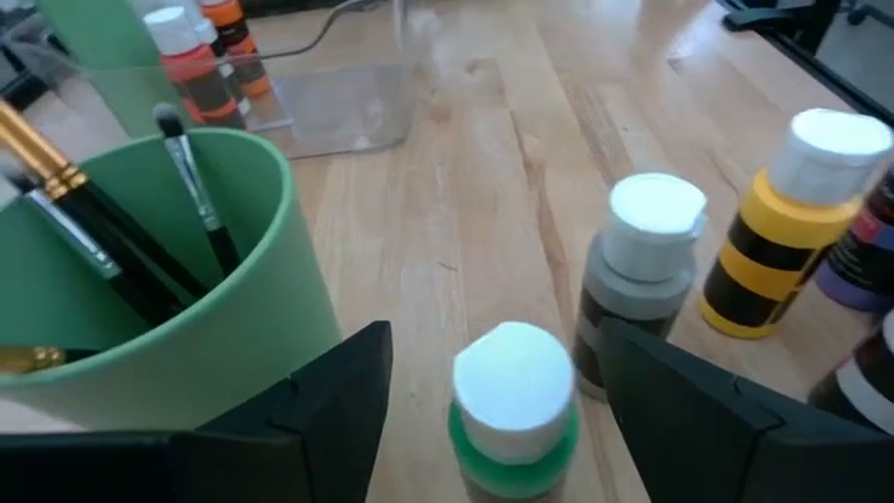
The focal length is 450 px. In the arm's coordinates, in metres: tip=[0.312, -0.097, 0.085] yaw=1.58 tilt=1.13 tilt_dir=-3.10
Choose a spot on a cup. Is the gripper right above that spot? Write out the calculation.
Cup: pixel (210, 336)
Spot straight below the gripper: (492, 344)
Offset right in the image ≈ -0.061 m
Offset up in the image ≈ -0.007 m
Image right, in the arm's axes = (cos(yaw), sin(yaw)) = (cos(1.58), sin(1.58)) = (-0.009, 1.000)
Image up, in the arm's axes = (-sin(yaw), cos(yaw)) = (-1.000, -0.009)
Move = offset right * image right + offset up * image up = -0.061 * (-0.009, 1.000) + (-0.007) * (-1.000, -0.009) = (0.008, -0.061) m
Goal = tip + move = (0.312, -0.097) + (0.008, -0.061) = (0.320, -0.158) m
Distance to move = sqrt(0.008^2 + (-0.061)^2) = 0.062 m
Lined up (within 0.02 m)? 0.062 >= 0.02, so no
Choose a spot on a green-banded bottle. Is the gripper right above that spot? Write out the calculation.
Green-banded bottle: pixel (516, 394)
Spot straight below the gripper: (492, 344)
Offset right in the image ≈ 0.004 m
Offset up in the image ≈ -0.013 m
Image right, in the arm's axes = (cos(yaw), sin(yaw)) = (cos(1.58), sin(1.58)) = (-0.009, 1.000)
Image up, in the arm's axes = (-sin(yaw), cos(yaw)) = (-1.000, -0.009)
Move = offset right * image right + offset up * image up = 0.004 * (-0.009, 1.000) + (-0.013) * (-1.000, -0.009) = (0.013, 0.004) m
Goal = tip + move = (0.312, -0.097) + (0.013, 0.004) = (0.325, -0.093) m
Distance to move = sqrt(0.013^2 + 0.004^2) = 0.014 m
Lined up (within 0.02 m)? 0.014 < 0.02, so yes
